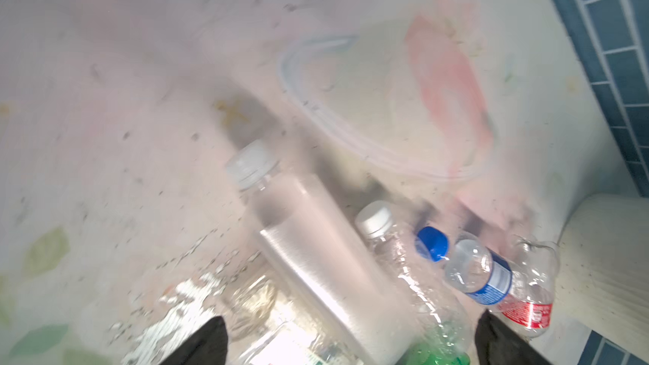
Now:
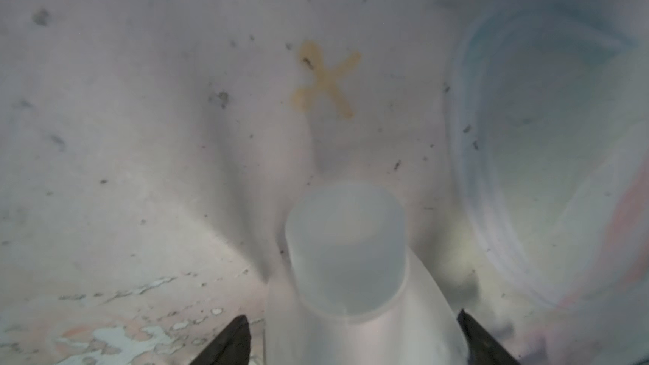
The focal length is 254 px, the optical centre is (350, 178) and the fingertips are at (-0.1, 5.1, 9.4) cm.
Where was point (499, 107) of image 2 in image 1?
[314, 87]
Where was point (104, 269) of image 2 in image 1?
[172, 242]
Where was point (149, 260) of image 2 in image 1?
[191, 229]
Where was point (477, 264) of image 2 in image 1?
[367, 168]
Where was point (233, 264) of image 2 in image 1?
[231, 217]
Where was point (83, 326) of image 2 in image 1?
[171, 284]
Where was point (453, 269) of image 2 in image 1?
[354, 178]
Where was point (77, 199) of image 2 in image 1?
[152, 205]
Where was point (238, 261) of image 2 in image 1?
[233, 214]
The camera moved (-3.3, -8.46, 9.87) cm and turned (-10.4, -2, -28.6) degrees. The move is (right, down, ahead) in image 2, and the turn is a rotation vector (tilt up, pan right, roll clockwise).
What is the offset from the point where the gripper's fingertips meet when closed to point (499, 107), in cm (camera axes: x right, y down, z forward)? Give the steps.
Same point in image 1: (314, 87)
Lens distortion: small
Without the rotation = (314, 87) rotated by (10.4, 2, 28.6) degrees = (384, 28)
Disparity in x = 384 − 499 = -115 px
Pixels from centre = 384 − 350 = 34 px
Depth = (focal length × move right − pixels from centre × move ahead) / disparity = (254 × (-3.3) − 34 × 9.87) / (-115) = (-838.2 − 335.58) / (-115) = -1173.78 / (-115) = 10.2 cm
Right of the camera ≈ 6.0 cm
Down from the camera ≈ -2.7 cm
Offset = (right, down, depth) − fingertips = (6.0, -2.7, 10.2) − (-0.1, 5.1, 9.4) = (6.1, -7.8, 0.8) cm
Between the fingers? no
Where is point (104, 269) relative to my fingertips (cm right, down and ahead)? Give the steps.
Same point in image 1: (172, 242)
Lens distortion: small
Without the rotation = (172, 242) rotated by (10.4, 2, 28.6) degrees = (187, 108)
Disparity in y = 108 − 269 = -161 px
Pixels from centre = 108 − 178 = -70 px
Depth = (focal length × move down − pixels from centre × move ahead) / disparity = (254 × (-8.46) − (-70) × 9.87) / (-161) = (-2148.84 − (-690.9)) / (-161) = -1457.94 / (-161) = 9.1 cm
Right of the camera ≈ -8.8 cm
Down from the camera ≈ 3.0 cm
Offset = (right, down, depth) − fingertips = (-8.8, 3.0, 9.1) − (-0.1, 5.1, 9.4) = (-8.7, -2.1, -0.3) cm
Between the fingers? no
